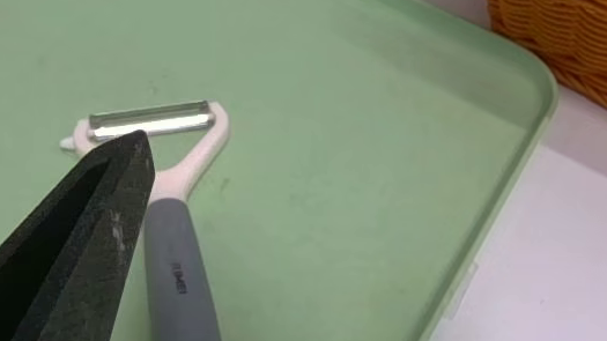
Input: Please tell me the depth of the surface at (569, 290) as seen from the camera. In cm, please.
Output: Close to 30.6 centimeters.
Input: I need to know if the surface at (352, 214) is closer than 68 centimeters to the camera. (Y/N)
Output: Y.
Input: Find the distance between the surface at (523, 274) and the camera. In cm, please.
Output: Looks like 31.0 centimeters.
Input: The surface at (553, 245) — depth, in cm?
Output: Its depth is about 32.0 centimeters.
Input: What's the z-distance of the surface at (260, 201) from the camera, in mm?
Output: 322 millimeters.
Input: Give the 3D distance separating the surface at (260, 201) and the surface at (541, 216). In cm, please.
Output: Roughly 12.6 centimeters in a straight line.
